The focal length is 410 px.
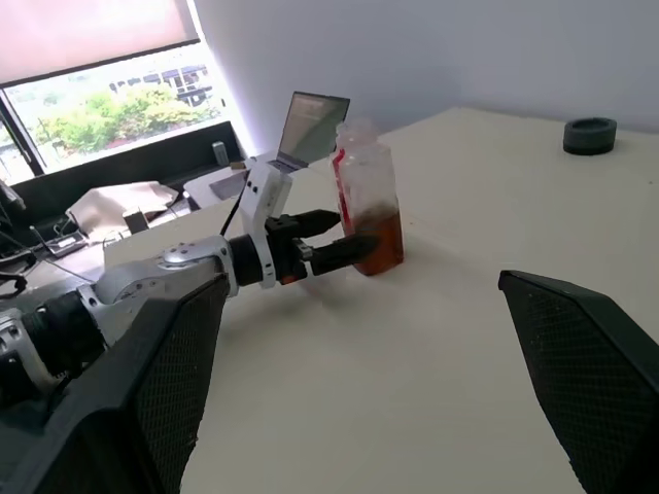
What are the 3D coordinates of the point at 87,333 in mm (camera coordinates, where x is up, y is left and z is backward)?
(-67, 187, -317)

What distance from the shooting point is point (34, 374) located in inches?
11.81

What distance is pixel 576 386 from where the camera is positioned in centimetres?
7.3

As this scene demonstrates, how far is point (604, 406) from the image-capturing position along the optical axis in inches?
2.60

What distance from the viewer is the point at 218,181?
1029 millimetres

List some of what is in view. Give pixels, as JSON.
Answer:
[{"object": "window", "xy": [98, 117]}]

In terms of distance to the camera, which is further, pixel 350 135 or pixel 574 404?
pixel 350 135

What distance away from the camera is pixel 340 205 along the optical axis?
404 mm

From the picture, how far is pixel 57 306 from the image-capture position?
31.5 centimetres

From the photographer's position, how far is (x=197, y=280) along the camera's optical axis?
1.130 feet

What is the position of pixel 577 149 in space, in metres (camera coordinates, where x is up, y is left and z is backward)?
(0.143, -0.361, -0.566)

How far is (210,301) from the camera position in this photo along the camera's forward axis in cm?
9.2

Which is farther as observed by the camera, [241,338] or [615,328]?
[241,338]

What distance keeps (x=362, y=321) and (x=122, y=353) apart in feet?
1.070

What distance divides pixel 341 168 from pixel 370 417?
215 mm

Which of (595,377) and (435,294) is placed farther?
(435,294)

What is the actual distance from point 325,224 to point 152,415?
1.253 feet

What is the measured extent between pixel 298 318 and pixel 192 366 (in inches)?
12.80
